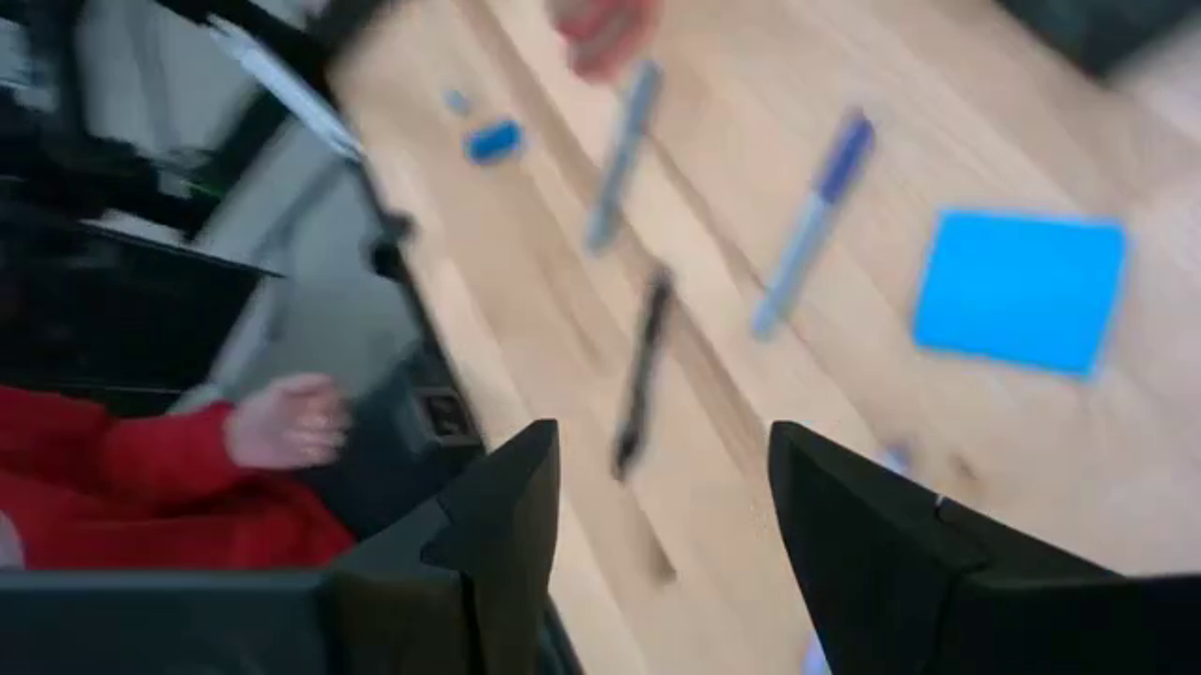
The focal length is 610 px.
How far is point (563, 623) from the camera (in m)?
0.401
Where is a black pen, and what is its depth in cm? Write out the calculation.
Position in the image: (640, 368)
Endpoints: (622, 481), (666, 267)
Apparent span = sqrt((666 - 622)^2 + (481 - 267)^2) = 218 px
Real span ≈ 14.1 cm
Distance = focal length * real span / apparent span = 610 * 14.1 / 218 = 39.5 cm
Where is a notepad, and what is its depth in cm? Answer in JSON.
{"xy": [1018, 284], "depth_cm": 28.6}
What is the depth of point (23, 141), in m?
0.551
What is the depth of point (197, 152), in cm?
68.6
